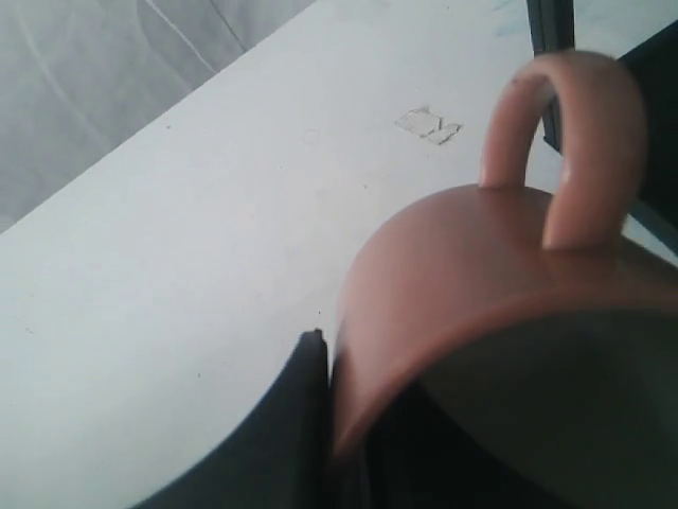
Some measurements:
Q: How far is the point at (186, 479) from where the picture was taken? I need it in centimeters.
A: Approximately 6.5 centimeters.
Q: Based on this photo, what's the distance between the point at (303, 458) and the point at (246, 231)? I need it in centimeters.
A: Approximately 34.5 centimeters.
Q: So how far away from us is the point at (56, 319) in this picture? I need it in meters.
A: Approximately 0.449 meters.
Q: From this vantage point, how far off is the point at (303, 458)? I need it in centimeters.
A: Approximately 7.0 centimeters.
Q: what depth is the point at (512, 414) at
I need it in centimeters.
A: Approximately 13.0 centimeters.
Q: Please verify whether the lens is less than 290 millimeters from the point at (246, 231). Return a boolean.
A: False
